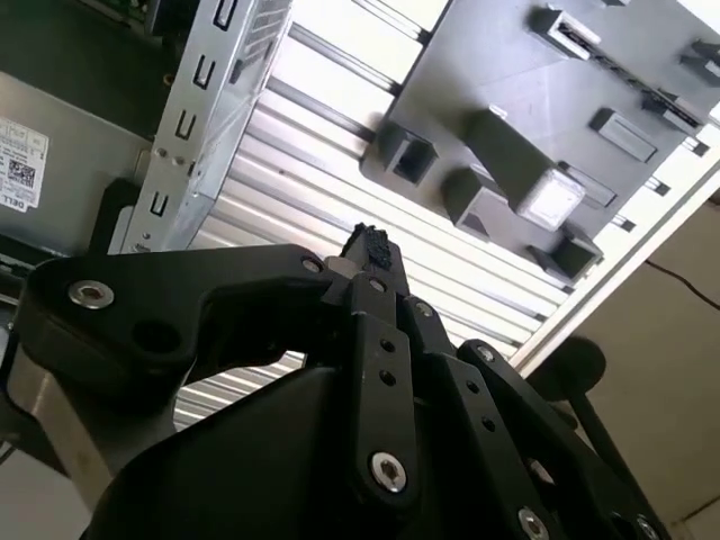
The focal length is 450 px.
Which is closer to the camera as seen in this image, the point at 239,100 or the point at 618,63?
the point at 239,100

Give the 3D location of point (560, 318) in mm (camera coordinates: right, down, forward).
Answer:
(209, 51, 458)

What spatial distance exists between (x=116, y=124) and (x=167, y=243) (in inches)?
2.15

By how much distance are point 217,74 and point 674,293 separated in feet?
5.586

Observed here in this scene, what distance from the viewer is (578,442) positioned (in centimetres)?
9.4

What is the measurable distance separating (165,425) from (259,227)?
0.328 meters

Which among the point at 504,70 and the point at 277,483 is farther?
the point at 504,70

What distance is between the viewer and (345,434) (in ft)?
0.219

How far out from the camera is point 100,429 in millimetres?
62

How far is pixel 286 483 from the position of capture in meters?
0.061

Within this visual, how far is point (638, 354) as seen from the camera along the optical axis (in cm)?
160.9

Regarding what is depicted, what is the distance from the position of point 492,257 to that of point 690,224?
1.251 m

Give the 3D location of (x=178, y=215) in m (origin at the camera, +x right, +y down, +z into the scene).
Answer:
(-0.080, -0.024, 0.196)

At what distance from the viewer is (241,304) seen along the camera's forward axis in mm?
91

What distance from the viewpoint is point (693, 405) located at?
1782mm

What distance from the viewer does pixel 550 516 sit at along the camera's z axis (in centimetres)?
6.7

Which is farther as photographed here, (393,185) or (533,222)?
(393,185)

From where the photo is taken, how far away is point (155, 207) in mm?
191

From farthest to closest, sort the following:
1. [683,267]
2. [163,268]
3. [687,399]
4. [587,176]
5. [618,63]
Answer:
[687,399] → [683,267] → [587,176] → [618,63] → [163,268]

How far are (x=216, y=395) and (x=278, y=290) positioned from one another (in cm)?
43.5

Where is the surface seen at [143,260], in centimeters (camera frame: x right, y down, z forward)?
(-4.0, -0.2, 8.2)

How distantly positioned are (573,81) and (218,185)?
0.279 meters

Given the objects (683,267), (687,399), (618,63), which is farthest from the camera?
(687,399)
